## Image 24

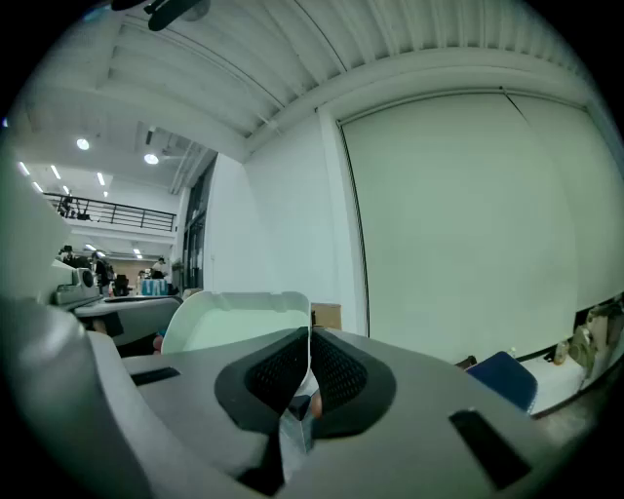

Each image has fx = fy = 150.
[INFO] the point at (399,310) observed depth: 0.83 metres.
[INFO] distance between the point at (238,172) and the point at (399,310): 2.41 metres.
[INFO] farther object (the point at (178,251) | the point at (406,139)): The point at (178,251).
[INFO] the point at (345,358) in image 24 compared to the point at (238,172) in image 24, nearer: The point at (345,358) in image 24.
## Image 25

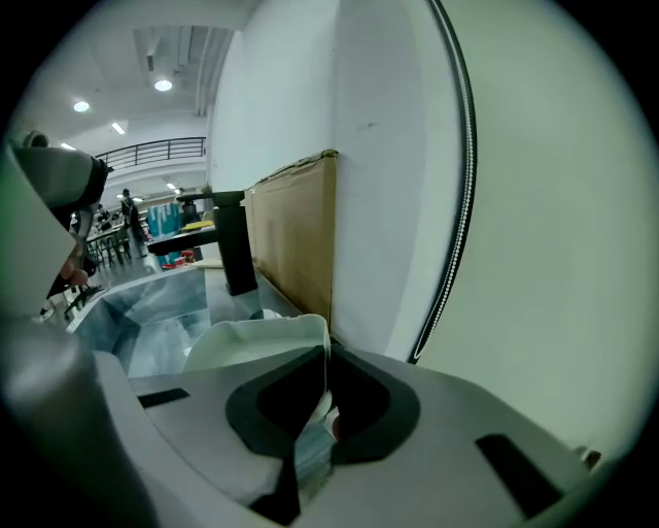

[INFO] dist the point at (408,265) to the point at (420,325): 0.25 metres.
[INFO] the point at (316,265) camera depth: 0.21 metres.
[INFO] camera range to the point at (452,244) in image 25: 0.22 metres.
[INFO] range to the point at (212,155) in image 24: 3.64 metres.
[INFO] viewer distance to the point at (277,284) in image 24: 1.17 metres.
